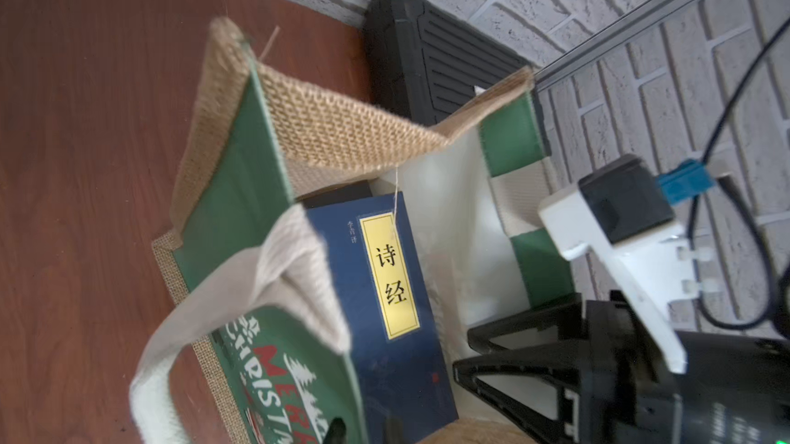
- the navy book forward distance from tips along the tool axis: 127mm
- the navy book side-to-side offset from the gripper axis: 23mm to the right
